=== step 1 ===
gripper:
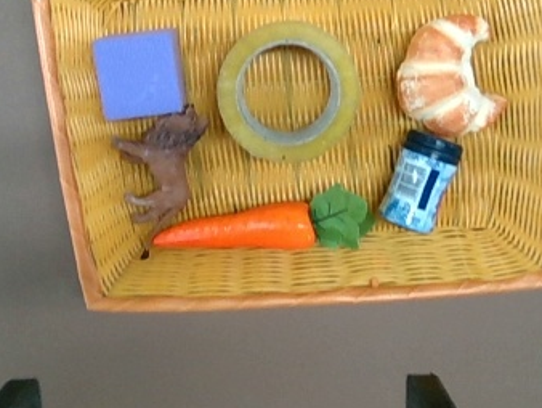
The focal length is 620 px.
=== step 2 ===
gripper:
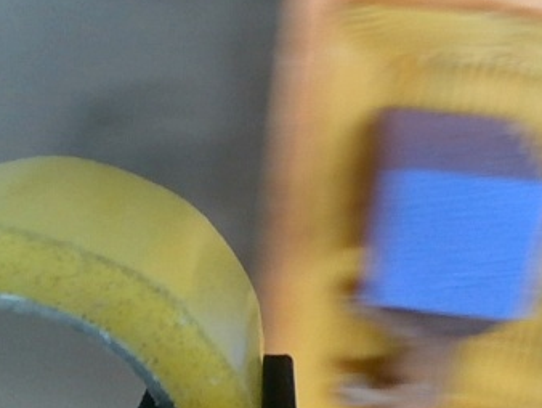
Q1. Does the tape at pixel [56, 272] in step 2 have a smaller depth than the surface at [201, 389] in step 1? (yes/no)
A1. yes

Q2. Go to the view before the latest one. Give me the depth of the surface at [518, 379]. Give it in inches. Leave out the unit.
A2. 23.4

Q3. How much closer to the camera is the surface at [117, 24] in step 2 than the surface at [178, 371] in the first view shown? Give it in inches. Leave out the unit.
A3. 12.0

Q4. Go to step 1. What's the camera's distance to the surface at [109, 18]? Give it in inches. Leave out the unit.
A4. 19.9

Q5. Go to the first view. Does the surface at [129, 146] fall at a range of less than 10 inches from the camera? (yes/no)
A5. no

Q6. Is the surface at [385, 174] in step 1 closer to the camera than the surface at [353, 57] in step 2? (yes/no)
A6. no

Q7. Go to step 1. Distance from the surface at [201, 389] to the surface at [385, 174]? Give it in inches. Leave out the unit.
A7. 10.5

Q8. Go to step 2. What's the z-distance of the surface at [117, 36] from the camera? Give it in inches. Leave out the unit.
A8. 11.4

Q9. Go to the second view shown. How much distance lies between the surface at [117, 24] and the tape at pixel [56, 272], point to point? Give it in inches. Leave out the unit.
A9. 8.1

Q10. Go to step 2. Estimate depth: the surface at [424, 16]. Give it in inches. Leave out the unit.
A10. 8.4

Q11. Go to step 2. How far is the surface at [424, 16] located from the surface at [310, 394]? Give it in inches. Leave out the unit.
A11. 7.3

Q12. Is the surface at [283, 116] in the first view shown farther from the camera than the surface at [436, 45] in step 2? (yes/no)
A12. yes

